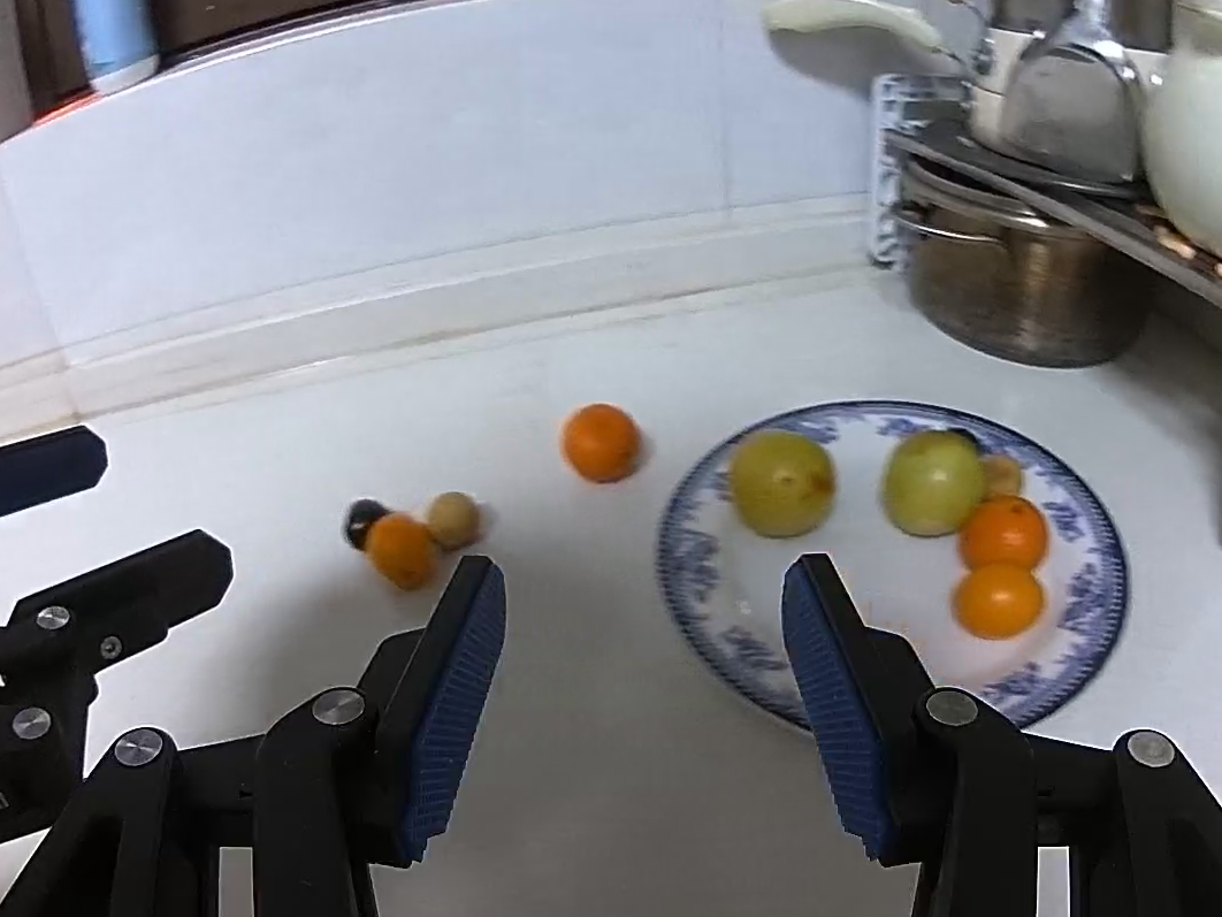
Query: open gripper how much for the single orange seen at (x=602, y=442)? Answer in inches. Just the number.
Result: 1.8
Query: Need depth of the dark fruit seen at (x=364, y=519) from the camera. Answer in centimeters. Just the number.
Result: 31.9
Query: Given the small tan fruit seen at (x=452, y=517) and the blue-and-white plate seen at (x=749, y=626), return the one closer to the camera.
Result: blue-and-white plate
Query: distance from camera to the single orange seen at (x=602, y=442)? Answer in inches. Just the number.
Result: 13.9
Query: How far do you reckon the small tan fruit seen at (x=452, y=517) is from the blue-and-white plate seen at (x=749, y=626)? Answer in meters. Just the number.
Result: 0.145
